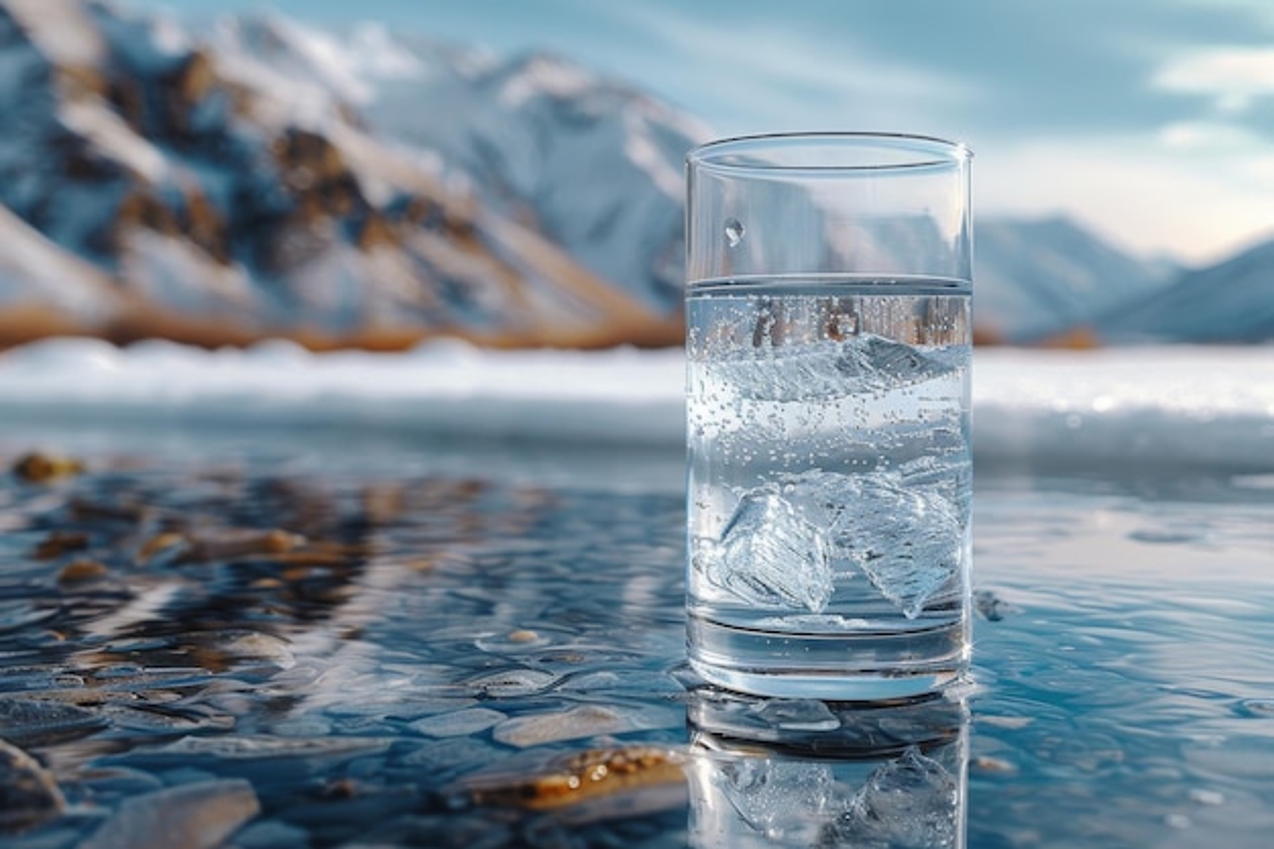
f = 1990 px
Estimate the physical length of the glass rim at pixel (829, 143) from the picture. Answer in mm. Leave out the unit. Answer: 71
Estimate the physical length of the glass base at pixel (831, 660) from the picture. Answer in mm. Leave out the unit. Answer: 67
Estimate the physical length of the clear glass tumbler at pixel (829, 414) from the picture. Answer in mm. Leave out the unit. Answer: 138
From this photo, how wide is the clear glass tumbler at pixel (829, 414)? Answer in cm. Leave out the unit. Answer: 6.8
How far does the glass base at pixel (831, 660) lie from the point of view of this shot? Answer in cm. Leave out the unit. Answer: 47.6
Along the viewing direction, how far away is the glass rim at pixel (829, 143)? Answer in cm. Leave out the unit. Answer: 49.3
